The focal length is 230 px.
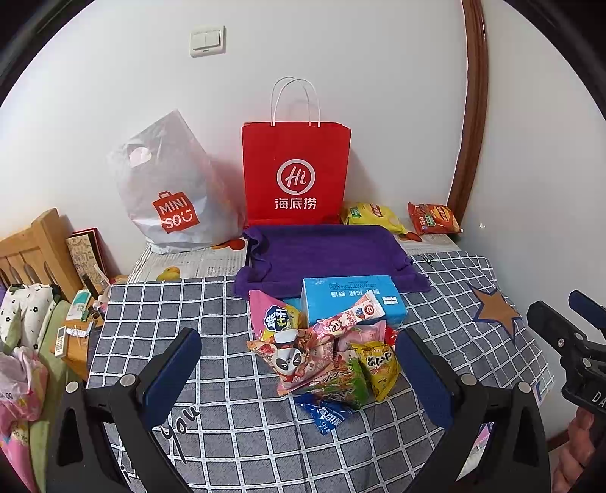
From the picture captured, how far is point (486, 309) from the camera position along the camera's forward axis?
38.4cm

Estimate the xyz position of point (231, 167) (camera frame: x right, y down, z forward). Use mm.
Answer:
(-177, -252, 559)

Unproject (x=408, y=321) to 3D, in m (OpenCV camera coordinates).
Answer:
(0.197, 0.104, 0.374)

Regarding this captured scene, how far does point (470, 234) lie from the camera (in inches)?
25.53

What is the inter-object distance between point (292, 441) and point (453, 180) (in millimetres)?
874

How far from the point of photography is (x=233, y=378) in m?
0.287

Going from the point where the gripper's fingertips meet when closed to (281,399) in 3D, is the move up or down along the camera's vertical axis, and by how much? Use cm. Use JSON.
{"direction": "down", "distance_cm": 14.3}

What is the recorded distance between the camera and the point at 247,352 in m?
0.322

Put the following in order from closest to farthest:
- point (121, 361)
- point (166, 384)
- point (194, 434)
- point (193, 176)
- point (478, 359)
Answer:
point (166, 384) → point (194, 434) → point (121, 361) → point (478, 359) → point (193, 176)

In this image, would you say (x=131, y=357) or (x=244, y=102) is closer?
(x=131, y=357)

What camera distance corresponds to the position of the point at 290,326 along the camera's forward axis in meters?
0.296

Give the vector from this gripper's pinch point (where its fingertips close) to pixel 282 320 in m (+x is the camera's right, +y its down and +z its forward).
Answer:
(-0.021, 0.040, 0.168)

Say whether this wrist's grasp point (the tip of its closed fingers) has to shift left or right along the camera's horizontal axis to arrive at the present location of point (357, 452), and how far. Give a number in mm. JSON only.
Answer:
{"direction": "right", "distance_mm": 72}

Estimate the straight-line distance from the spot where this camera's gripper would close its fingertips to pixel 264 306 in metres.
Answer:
0.193

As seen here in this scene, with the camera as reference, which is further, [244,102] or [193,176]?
[244,102]

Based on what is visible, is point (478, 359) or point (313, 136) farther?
point (313, 136)

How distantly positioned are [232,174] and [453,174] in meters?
0.729

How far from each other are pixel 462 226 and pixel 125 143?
1005mm

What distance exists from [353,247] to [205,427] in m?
0.473

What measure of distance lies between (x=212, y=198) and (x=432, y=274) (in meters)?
0.519

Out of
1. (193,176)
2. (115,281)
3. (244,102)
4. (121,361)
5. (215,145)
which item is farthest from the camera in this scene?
(115,281)

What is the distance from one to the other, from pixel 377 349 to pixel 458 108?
77.7 centimetres

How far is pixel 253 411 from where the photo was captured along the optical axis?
0.248m

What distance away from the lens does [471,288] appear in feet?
1.446

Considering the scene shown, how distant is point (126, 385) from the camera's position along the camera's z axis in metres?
0.056

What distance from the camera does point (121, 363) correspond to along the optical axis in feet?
0.869

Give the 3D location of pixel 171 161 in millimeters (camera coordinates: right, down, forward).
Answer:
(-238, -191, 358)
